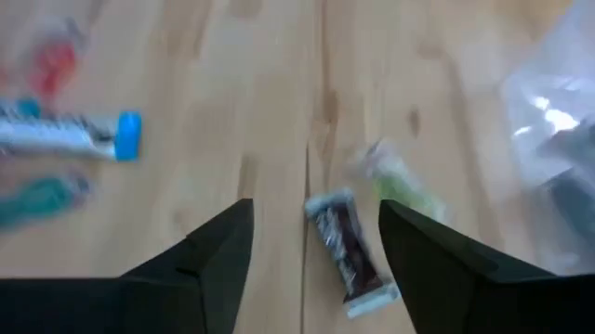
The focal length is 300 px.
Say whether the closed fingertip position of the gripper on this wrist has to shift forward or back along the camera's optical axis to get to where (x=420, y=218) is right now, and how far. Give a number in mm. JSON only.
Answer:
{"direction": "back", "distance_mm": 19}

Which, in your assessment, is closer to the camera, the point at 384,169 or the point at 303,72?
the point at 384,169

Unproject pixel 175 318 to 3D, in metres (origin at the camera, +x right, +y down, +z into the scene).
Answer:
(-0.019, 0.024, 0.048)

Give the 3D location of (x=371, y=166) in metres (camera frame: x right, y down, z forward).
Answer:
(0.052, 0.000, 0.213)

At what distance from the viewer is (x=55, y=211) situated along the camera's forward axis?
0.171 metres

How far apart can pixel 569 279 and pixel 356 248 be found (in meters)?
0.137

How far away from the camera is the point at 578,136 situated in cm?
24.1

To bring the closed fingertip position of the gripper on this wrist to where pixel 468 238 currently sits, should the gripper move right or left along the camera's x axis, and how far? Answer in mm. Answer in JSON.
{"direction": "right", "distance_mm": 33}

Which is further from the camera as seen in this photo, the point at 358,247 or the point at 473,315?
the point at 358,247

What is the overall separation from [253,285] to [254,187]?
59 mm

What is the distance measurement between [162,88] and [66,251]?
12.1 cm

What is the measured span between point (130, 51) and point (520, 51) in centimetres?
34.0

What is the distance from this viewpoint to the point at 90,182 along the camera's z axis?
18.4 centimetres

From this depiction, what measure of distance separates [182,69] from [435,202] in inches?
8.16

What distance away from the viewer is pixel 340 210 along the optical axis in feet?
0.617

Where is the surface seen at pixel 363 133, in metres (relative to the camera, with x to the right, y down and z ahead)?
(0.049, -0.024, 0.223)

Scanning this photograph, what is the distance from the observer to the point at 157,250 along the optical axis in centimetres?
17.5

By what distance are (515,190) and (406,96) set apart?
0.344 ft

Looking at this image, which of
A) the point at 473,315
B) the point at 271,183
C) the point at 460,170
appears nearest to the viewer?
the point at 473,315

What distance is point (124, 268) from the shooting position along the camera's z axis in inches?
6.63

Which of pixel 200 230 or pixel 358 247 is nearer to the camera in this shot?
pixel 200 230

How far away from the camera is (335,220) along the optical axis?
0.184 m

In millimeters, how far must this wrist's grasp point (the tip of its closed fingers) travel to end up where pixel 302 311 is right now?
89

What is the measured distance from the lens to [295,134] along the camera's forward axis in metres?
0.216

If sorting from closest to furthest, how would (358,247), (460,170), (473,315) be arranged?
(473,315) < (358,247) < (460,170)

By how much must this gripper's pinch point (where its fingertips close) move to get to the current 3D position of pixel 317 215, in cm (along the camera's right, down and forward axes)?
(0.2, 1.2, 7.8)

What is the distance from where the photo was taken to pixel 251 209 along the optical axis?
0.100m
